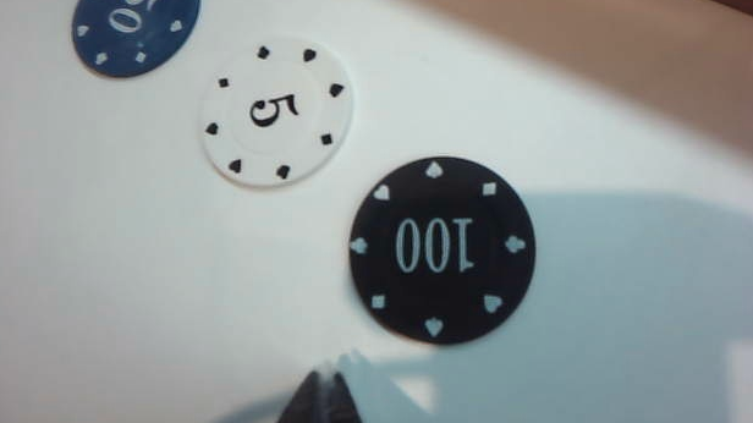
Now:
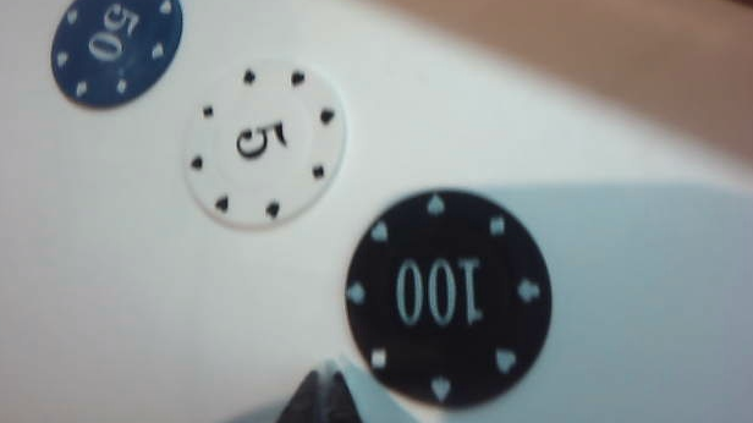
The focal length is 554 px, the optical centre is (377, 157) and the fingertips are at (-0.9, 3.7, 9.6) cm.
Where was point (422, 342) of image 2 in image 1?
[418, 288]
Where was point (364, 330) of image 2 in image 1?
[366, 278]
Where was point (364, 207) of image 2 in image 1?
[368, 172]
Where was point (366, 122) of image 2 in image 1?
[372, 97]
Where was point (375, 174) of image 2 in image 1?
[379, 142]
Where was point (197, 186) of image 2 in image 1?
[212, 149]
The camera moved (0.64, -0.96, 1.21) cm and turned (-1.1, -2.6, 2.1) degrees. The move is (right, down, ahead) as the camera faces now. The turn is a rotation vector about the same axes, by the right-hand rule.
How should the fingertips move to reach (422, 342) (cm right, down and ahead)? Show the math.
In image 1: (418, 288)
Lens distortion: small
With the camera's turn undone = (418, 288) rotated by (1.1, 2.6, -2.1) degrees = (448, 275)
Disparity in y = 275 − 342 = -67 px
Pixels from centre = 275 − 157 = 118 px
Depth = (focal length × move down − pixels from centre × move ahead) / disparity = (554 × (-0.96) − 118 × 1.21) / (-67) = (-531.84 − 142.78) / (-67) = -674.62 / (-67) = 10.1 cm
Right of the camera = (x − centre x) × depth / focal length = (422 − 377) × 10.1 / 554 = 0.8 cm
Down from the camera = (y − centre y) × depth / focal length = (342 − 157) × 10.1 / 554 = 3.4 cm
Offset = (right, down, depth) − fingertips = (0.8, 3.4, 10.1) − (-0.9, 3.7, 9.6) = (1.7, -0.3, 0.5) cm
Would closing now pinch that exact spot? maybe
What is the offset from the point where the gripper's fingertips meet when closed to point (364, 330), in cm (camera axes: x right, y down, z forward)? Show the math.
In image 1: (366, 278)
Lens distortion: small
With the camera's turn undone = (366, 278) rotated by (1.1, 2.6, -2.1) degrees = (395, 267)
Disparity in y = 267 − 330 = -63 px
Pixels from centre = 267 − 157 = 110 px
Depth = (focal length × move down − pixels from centre × move ahead) / disparity = (554 × (-0.96) − 110 × 1.21) / (-63) = (-531.84 − 133.1) / (-63) = -664.94 / (-63) = 10.6 cm
Right of the camera = (x − centre x) × depth / focal length = (364 − 377) × 10.6 / 554 = -0.2 cm
Down from the camera = (y − centre y) × depth / focal length = (330 − 157) × 10.6 / 554 = 3.3 cm
Offset = (right, down, depth) − fingertips = (-0.2, 3.3, 10.6) − (-0.9, 3.7, 9.6) = (0.7, -0.4, 1.0) cm
Would closing now pinch that exact spot? maybe
